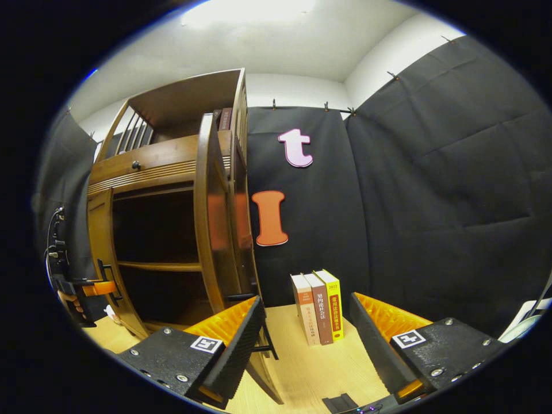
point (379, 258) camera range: 35.7 inches
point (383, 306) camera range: 3.7 inches
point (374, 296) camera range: 35.4 inches
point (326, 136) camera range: 44.4 inches
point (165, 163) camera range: 16.7 inches
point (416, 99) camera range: 22.2 inches
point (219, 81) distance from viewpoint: 24.8 inches
